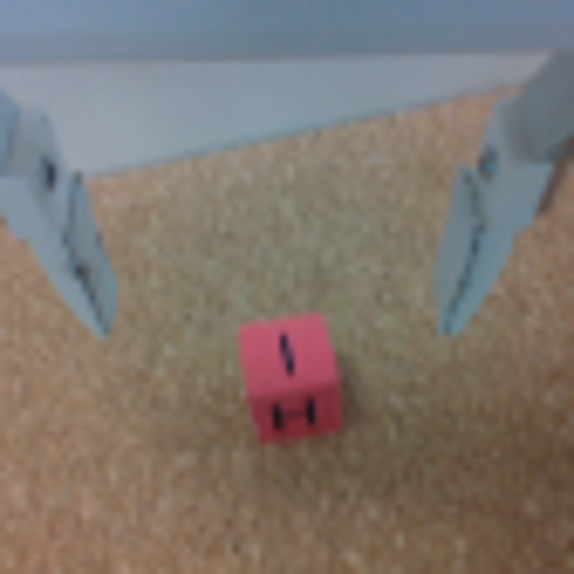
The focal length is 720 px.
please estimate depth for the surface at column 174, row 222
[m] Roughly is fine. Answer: 0.37 m.
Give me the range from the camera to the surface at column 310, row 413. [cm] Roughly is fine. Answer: 28 cm.
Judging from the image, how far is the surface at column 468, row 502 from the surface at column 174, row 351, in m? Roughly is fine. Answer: 0.14 m.
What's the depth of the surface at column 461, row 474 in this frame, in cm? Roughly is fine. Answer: 28 cm.
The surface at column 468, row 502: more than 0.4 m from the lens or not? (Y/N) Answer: N.
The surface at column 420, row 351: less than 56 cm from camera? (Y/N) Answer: Y.
